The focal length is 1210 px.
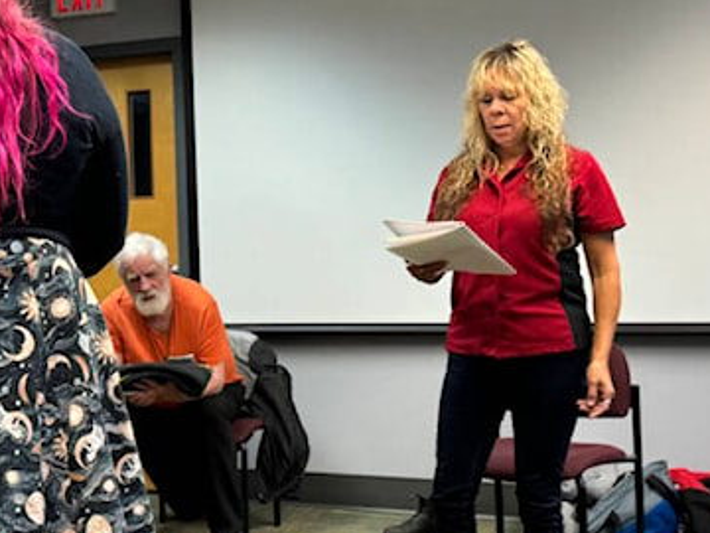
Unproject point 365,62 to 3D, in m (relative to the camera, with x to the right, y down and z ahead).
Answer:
(0.04, -0.88, 5.29)

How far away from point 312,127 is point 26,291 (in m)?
4.03

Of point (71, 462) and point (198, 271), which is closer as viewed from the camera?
point (71, 462)

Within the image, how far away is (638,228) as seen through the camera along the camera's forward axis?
16.3 ft

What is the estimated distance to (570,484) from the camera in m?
4.48

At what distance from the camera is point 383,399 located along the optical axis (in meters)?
5.28

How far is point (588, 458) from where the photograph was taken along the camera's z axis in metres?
3.89

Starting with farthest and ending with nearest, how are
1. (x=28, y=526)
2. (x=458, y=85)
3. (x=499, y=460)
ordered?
(x=458, y=85), (x=499, y=460), (x=28, y=526)

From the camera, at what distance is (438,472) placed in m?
3.04

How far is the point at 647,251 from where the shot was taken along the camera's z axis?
4.96m

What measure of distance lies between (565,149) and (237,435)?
197 cm

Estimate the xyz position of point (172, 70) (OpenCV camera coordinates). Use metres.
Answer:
(-0.87, -0.93, 5.67)

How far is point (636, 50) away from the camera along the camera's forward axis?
195 inches

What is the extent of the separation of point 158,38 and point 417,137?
1.36 meters

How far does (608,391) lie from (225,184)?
2.84 m

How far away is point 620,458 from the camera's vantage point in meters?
4.01

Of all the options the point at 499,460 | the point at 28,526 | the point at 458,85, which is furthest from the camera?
the point at 458,85

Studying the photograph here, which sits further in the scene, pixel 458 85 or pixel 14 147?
pixel 458 85

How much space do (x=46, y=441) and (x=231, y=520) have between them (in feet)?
9.47

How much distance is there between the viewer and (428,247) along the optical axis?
8.83 feet

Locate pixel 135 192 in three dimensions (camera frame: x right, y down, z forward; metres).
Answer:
(-1.06, -0.36, 5.75)

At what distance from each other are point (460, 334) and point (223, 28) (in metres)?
2.93
